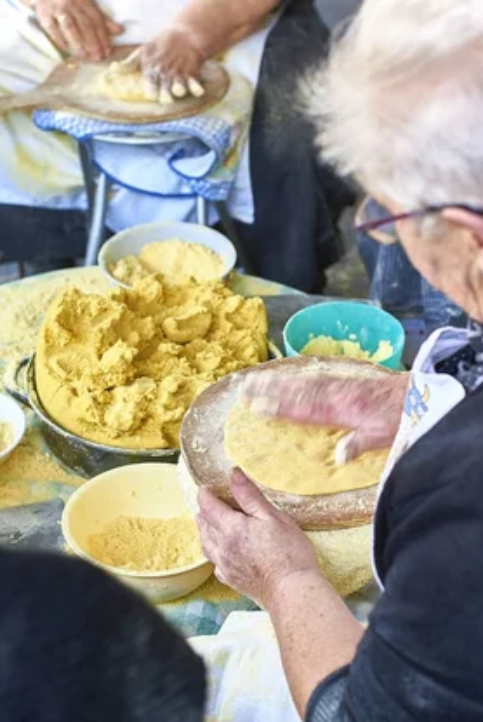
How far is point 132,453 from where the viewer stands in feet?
5.93

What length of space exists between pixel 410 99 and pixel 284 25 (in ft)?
6.97

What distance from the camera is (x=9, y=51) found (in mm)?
3023

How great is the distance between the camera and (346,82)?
127 centimetres

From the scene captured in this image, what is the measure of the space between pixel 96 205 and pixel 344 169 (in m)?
1.74

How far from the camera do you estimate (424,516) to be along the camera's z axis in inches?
47.2

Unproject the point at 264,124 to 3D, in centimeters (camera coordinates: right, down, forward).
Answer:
(6, -64, 295)

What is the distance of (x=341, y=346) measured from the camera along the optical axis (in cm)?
211

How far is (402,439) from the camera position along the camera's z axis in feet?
4.75

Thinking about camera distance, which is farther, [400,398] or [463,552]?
[400,398]

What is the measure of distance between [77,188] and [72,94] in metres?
0.36

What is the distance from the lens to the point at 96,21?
3.00m

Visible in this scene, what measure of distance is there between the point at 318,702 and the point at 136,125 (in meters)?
1.73

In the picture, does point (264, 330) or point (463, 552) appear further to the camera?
point (264, 330)

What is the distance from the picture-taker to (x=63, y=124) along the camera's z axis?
271 centimetres

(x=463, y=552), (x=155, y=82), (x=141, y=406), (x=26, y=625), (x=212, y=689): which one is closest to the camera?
(x=26, y=625)

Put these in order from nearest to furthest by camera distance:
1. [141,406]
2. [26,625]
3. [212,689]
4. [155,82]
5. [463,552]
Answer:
[26,625]
[463,552]
[212,689]
[141,406]
[155,82]

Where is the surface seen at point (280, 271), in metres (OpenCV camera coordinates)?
(0.11, -0.26, 3.18)

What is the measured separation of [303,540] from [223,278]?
0.90 m

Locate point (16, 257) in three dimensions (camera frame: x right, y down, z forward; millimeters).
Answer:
(-665, -306, 3242)

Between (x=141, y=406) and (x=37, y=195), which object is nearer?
(x=141, y=406)

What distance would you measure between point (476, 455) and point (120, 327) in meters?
0.93

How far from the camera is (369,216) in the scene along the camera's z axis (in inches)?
51.1
